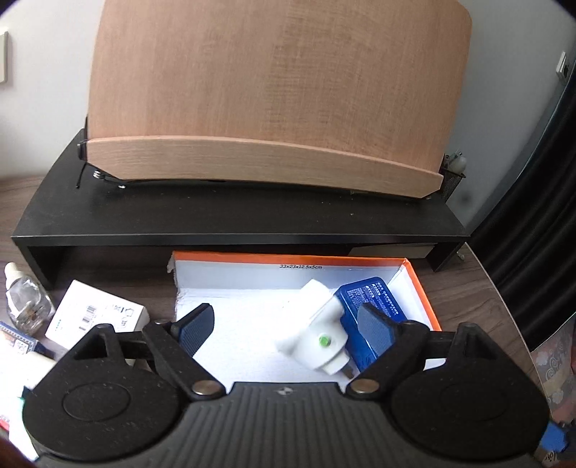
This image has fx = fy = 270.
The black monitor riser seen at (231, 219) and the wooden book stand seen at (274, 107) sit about 4.0 in from each other.
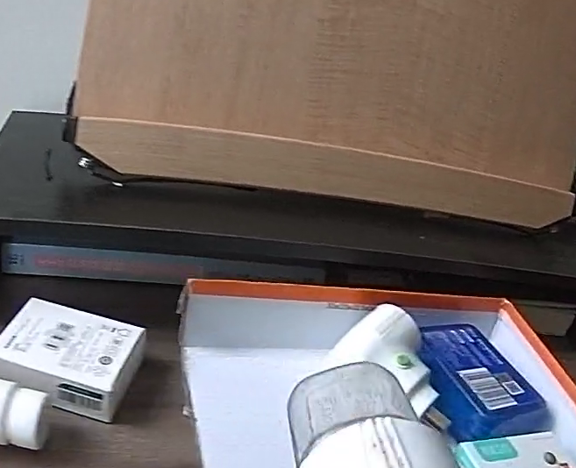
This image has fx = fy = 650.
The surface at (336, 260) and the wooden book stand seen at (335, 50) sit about 5.8 in from each other.
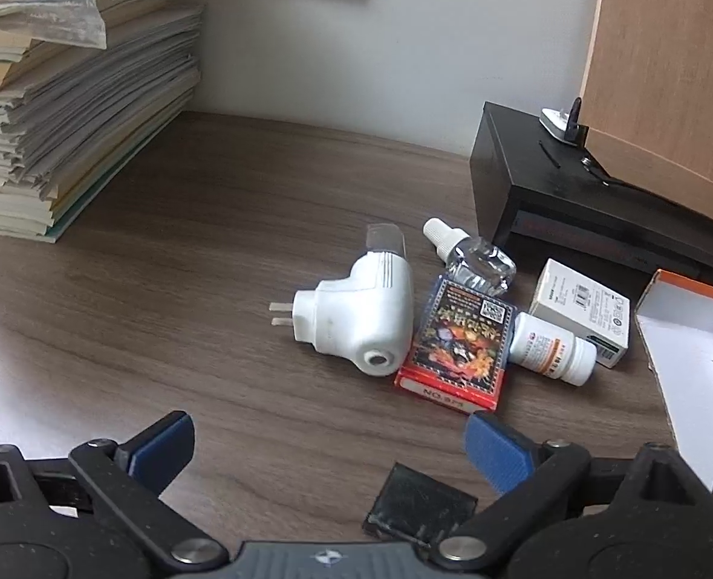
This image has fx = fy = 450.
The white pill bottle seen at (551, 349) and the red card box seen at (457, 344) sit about 2.4 in from each other.
